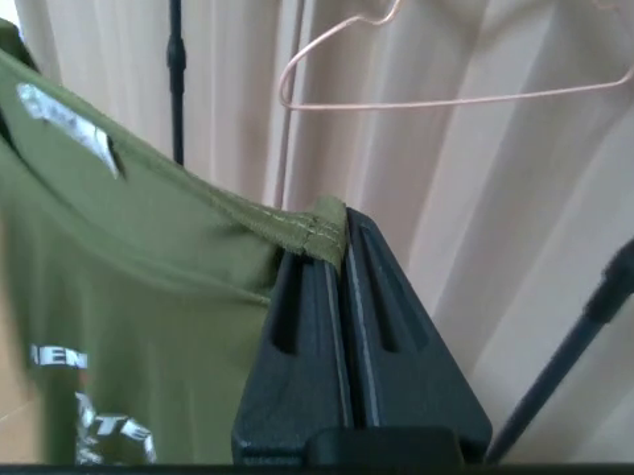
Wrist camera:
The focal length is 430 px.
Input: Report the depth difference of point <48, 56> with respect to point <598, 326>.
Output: 738mm
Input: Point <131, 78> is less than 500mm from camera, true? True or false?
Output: False
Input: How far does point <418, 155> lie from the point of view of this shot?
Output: 665mm
